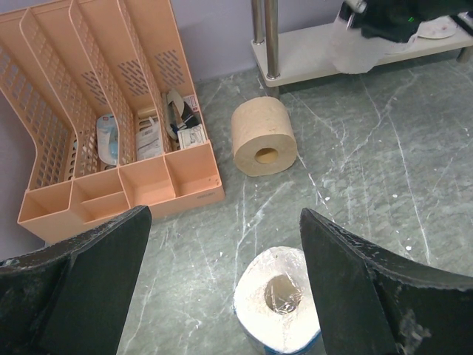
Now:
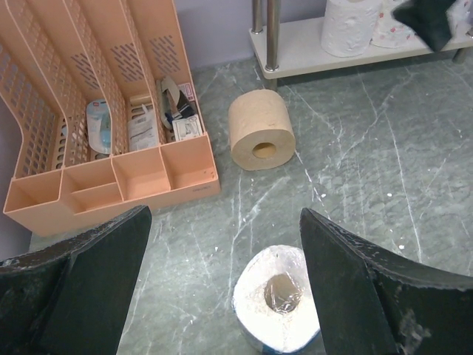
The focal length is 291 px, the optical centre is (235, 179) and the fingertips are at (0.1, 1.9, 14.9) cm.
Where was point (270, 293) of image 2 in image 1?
[270, 294]
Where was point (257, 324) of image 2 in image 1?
[257, 324]
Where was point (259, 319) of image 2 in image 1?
[259, 320]
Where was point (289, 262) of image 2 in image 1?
[288, 263]
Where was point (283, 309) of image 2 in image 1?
[283, 310]
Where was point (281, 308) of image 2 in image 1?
[281, 309]
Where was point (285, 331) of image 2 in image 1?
[285, 332]
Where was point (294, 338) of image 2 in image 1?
[294, 338]
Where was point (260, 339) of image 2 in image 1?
[260, 339]
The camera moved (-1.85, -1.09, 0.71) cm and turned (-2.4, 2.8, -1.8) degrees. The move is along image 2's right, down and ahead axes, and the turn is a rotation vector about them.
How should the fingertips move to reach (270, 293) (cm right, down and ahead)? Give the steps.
Match in image 1: (270, 294)
Lens distortion: small
With the camera's turn undone = (270, 294) rotated by (2.4, -2.8, 1.8) degrees = (252, 280)
Parallax in x = 252 − 270 = -18 px
Pixels from centre = 252 − 235 = 17 px
Depth = (focal length × move right − pixels from centre × move ahead) ÷ parallax = (291 × (-1.85) − 17 × 0.71) ÷ (-18) = (-538.35 − 12.07) ÷ (-18) = -550.42 ÷ (-18) = 30.6 cm
Right of the camera = (x − centre x) × depth ÷ focal length = (270 − 235) × 30.6 ÷ 291 = 3.7 cm
Down from the camera = (y − centre y) × depth ÷ focal length = (293 − 179) × 30.6 ÷ 291 = 12.0 cm
Offset = (right, down, depth) − fingertips = (3.7, 12.0, 30.6) − (0.1, 1.9, 14.9) = (3.6, 10.1, 15.7) cm
Would the fingertips close on that exact spot? no
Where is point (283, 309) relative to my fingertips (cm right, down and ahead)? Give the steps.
Match in image 1: (283, 310)
Lens distortion: small
With the camera's turn undone = (283, 310) rotated by (2.4, -2.8, 1.8) degrees = (264, 296)
Parallax in x = 264 − 283 = -19 px
Pixels from centre = 264 − 235 = 29 px
Depth = (focal length × move right − pixels from centre × move ahead) ÷ parallax = (291 × (-1.85) − 29 × 0.71) ÷ (-19) = (-538.35 − 20.59) ÷ (-19) = -558.94 ÷ (-19) = 29.4 cm
Right of the camera ≈ 4.9 cm
Down from the camera ≈ 13.3 cm
Offset = (right, down, depth) − fingertips = (4.9, 13.3, 29.4) − (0.1, 1.9, 14.9) = (4.8, 11.4, 14.5) cm
Would the fingertips close on that exact spot? no
